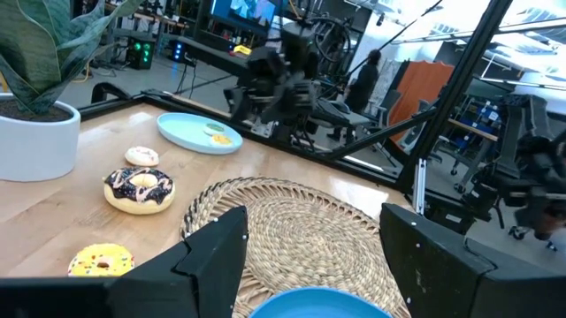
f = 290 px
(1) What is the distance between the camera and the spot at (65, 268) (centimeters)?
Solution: 25.8 cm
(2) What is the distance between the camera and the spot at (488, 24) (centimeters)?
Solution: 63.0 cm
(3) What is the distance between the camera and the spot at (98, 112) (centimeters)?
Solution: 55.7 cm
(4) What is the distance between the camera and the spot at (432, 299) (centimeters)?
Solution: 7.4 cm
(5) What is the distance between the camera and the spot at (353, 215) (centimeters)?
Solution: 54.2 cm
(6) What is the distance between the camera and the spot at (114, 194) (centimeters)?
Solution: 33.8 cm
